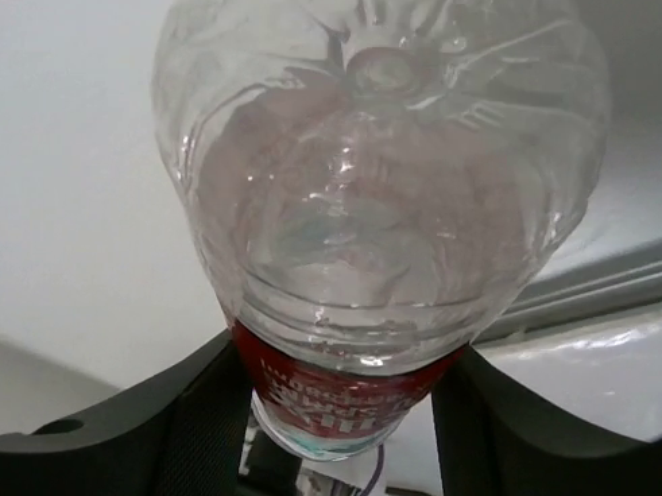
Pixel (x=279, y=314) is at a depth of 101 mm.
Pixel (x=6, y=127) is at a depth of 277 mm.
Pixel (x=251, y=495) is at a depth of 530 mm.
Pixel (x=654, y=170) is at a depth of 173 mm.
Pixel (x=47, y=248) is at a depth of 400 mm.
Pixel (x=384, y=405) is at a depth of 109 mm.
